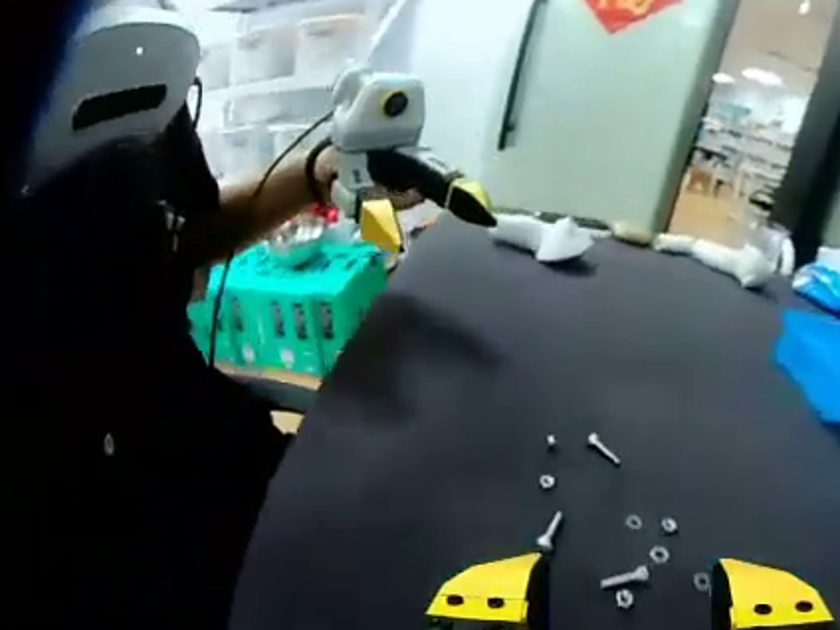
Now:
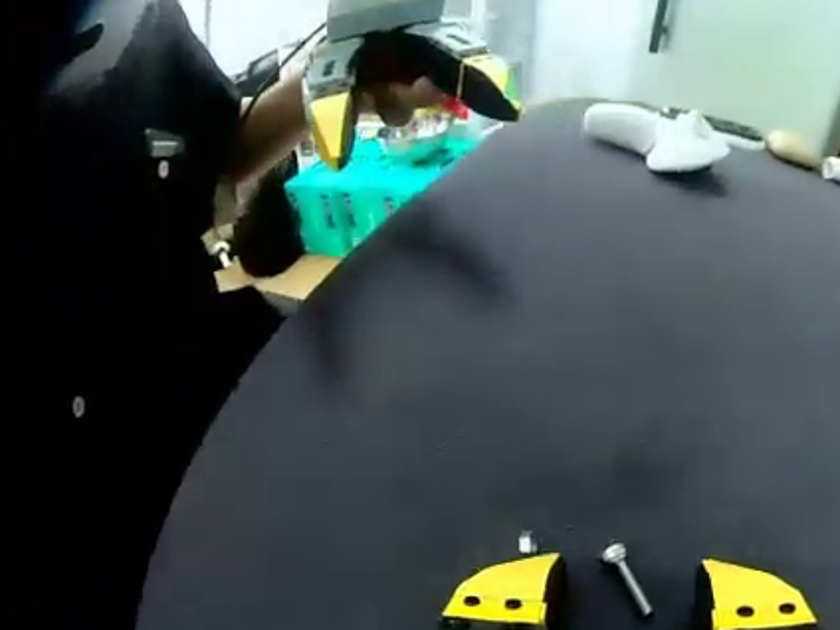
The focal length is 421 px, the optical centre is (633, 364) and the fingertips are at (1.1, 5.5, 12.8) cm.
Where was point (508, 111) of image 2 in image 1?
[488, 221]
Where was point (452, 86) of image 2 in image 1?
[439, 199]
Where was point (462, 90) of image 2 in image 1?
[449, 203]
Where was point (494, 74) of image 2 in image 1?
[476, 194]
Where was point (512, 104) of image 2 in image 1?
[491, 215]
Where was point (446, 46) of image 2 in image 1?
[432, 167]
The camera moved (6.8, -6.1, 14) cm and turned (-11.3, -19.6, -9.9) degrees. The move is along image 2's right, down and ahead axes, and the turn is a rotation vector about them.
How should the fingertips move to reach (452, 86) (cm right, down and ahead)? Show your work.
In image 1: (439, 199)
Lens distortion: large, but it has little effect on this depth
Without the rotation = (439, 199) rotated by (11.3, 19.6, 9.9) degrees = (622, 93)
Shift in x = 622 - 452 = 170 px
Pixels from centre = 622 - 633 = -11 px
Depth = (focal length * move right - pixels from centre * move ahead) / shift = (421 * 6.8 - (-11) * 14) / 170 = (2862.8 - (-154)) / 170 = 3016.8 / 170 = 17.7 cm
Right of the camera: about -9.9 cm
Down from the camera: about -15.2 cm
From the fingertips = (right, down, depth) - fingertips = (-9.9, -15.2, 17.7) - (1.1, 5.5, 12.8) = (-11.0, -20.7, 4.9) cm
Between the fingers? no
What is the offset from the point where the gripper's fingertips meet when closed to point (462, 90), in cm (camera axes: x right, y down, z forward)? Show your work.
In image 1: (449, 203)
Lens distortion: large, but it has little effect on this depth
Without the rotation = (449, 203) rotated by (11.3, 19.6, 9.9) degrees = (631, 97)
Shift in x = 631 - 462 = 169 px
Pixels from centre = 631 - 633 = -2 px
Depth = (focal length * move right - pixels from centre * move ahead) / shift = (421 * 6.8 - (-2) * 14) / 169 = (2862.8 - (-28)) / 169 = 2890.8 / 169 = 17.1 cm
Right of the camera: about -8.9 cm
Down from the camera: about -14.3 cm
From the fingertips = (right, down, depth) - fingertips = (-8.9, -14.3, 17.1) - (1.1, 5.5, 12.8) = (-10.0, -19.8, 4.3) cm
Between the fingers? no
